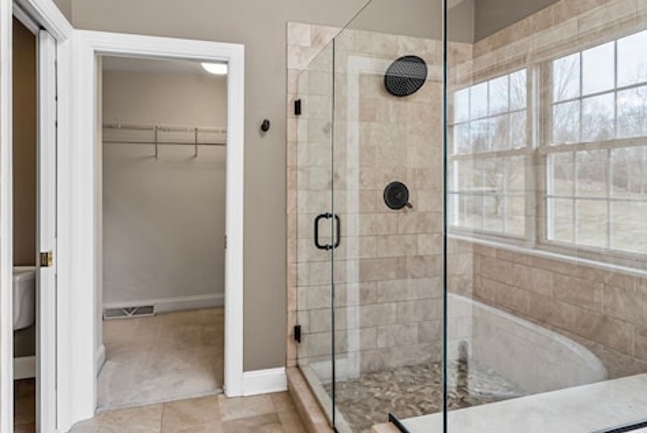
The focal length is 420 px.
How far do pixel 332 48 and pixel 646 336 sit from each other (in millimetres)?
2029

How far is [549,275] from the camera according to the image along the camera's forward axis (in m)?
2.28

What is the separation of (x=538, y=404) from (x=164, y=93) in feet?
12.9

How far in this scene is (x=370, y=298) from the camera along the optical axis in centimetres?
230

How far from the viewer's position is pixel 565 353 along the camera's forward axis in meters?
2.13

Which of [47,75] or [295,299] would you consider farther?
[295,299]

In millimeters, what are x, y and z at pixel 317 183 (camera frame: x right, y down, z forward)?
(-36, -195, 2463)

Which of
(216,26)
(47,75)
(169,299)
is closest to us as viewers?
(47,75)

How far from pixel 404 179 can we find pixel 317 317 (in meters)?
0.96

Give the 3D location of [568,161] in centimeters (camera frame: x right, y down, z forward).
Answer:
(128, -29, 221)

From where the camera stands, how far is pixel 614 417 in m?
1.53

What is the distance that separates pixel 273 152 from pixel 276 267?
2.29 feet

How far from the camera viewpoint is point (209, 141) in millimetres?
4285

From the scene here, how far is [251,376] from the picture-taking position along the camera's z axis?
259 centimetres

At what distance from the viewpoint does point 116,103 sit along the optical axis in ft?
13.1

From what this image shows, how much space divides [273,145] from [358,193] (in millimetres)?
641

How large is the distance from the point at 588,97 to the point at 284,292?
1.96 meters

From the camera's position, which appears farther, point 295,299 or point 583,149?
point 295,299

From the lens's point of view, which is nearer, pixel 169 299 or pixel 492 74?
pixel 492 74

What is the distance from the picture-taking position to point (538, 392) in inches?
75.5

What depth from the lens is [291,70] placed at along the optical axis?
2552 millimetres

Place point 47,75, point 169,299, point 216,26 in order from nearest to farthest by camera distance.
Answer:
point 47,75, point 216,26, point 169,299

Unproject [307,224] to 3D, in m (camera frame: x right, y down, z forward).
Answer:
(-0.09, 0.04, 2.56)
